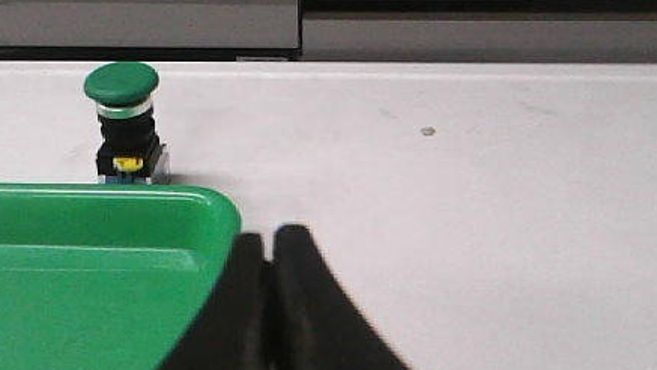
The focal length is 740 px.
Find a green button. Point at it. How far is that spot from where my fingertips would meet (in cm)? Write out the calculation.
Where the fingertips would meet: at (283, 286), depth ≈ 11.7 cm
Green button: at (116, 84), depth ≈ 37.5 cm
Forward = object depth - fingertip depth = 37.5 - 11.7 = 25.8 cm
Right of the fingertips ≈ -7.8 cm
Down from the fingertips ≈ -3.1 cm
Distance = sqrt(forward^2 + right^2 + down^2) = sqrt(25.8^2 + (-7.8)^2 + (-3.1)^2) = 27.1 cm
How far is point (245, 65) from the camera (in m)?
0.551
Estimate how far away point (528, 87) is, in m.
0.507
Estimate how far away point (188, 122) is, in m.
0.486
